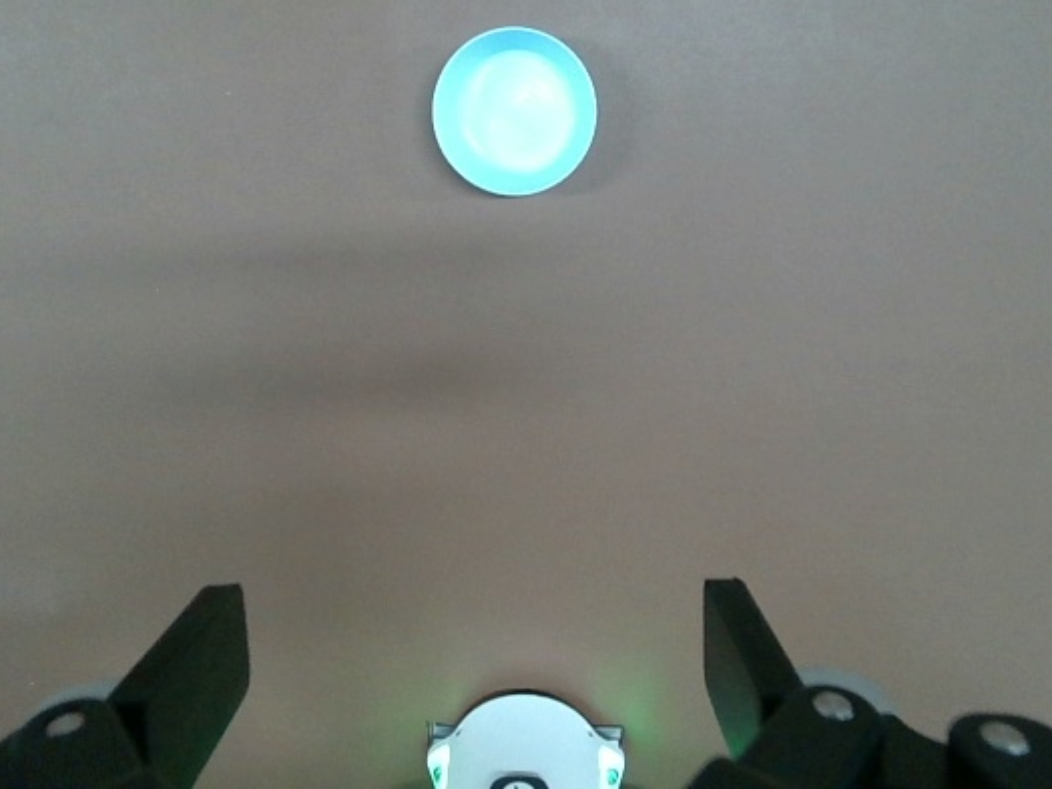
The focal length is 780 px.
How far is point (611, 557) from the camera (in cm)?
70.0
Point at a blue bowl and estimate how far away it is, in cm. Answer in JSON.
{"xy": [514, 105], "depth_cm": 59.6}
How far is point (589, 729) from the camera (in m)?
0.728
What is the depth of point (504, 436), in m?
0.676
